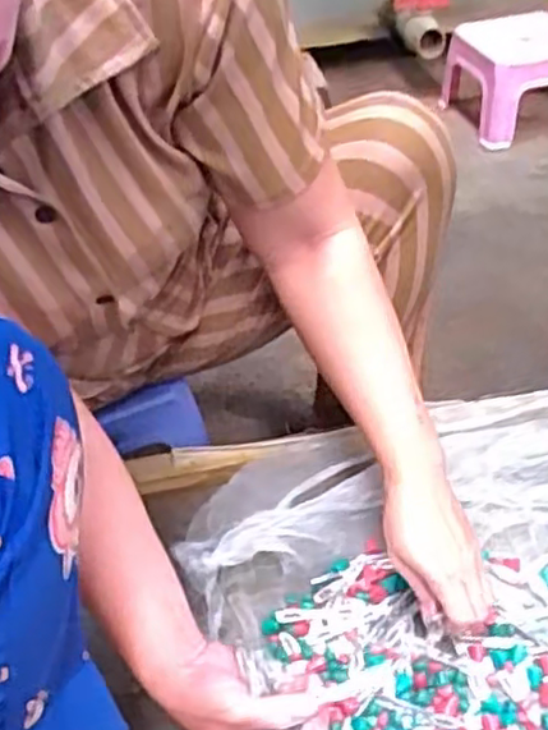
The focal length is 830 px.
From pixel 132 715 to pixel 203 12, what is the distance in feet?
1.574

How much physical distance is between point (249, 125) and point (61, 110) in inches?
4.88

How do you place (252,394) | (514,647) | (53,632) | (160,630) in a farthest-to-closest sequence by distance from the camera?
(252,394) → (514,647) → (160,630) → (53,632)

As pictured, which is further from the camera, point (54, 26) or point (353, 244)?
point (353, 244)

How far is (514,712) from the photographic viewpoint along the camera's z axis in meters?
0.585

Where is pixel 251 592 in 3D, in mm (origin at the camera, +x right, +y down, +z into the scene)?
(-19, 190, 678)

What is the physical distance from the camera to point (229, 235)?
0.776 m

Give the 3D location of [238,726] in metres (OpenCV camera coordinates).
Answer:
(-0.023, 0.224, 0.497)

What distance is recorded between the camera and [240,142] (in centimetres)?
57.4

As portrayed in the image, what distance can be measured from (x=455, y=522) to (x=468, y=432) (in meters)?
0.155

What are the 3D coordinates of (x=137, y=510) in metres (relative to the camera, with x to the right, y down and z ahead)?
(-0.096, 0.104, 0.592)

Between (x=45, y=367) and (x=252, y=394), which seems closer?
(x=45, y=367)

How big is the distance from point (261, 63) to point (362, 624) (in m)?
0.420

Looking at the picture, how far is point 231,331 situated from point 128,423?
17.0 centimetres

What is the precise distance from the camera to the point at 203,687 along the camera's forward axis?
0.513m

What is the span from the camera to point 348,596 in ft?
2.203

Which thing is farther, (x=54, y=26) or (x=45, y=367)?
(x=54, y=26)

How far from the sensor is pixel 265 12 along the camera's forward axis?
521mm

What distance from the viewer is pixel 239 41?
523 millimetres

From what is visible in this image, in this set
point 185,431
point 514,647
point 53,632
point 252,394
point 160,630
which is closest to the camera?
point 53,632

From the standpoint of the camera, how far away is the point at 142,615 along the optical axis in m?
0.562

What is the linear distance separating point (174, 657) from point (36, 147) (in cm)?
32.8

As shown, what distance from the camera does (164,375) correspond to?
0.862 m
